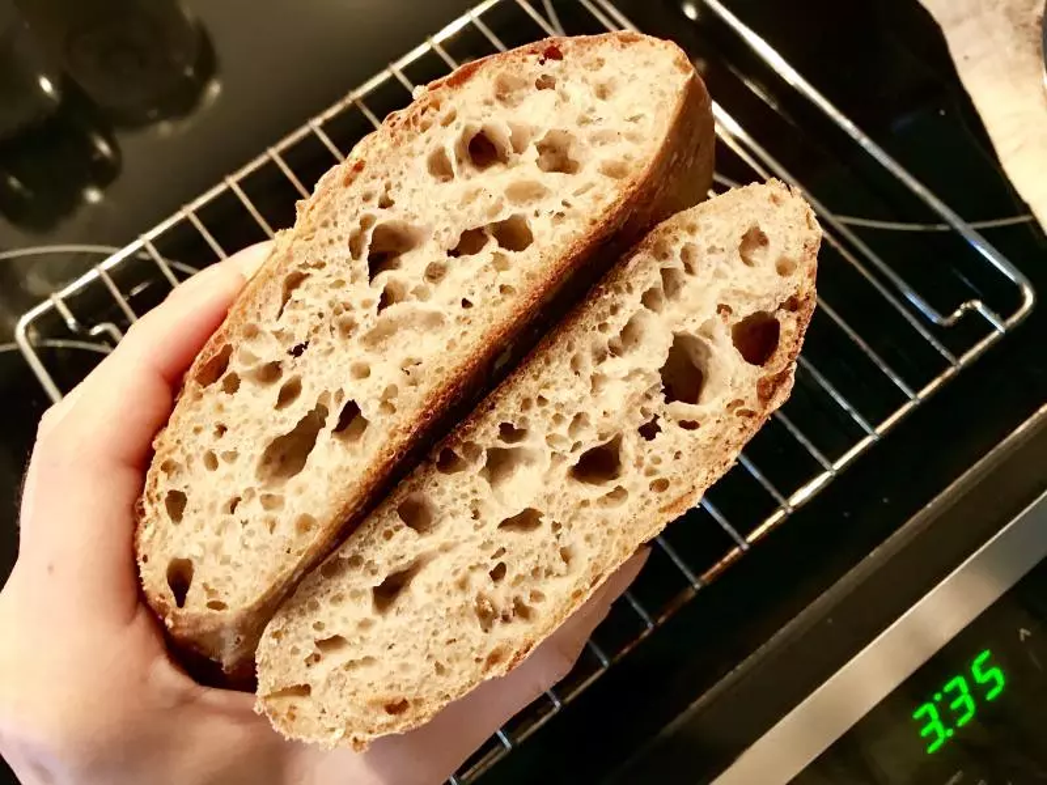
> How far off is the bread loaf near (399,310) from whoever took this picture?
0.422 meters
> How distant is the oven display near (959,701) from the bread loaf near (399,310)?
0.191 meters
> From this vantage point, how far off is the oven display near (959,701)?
0.463 meters
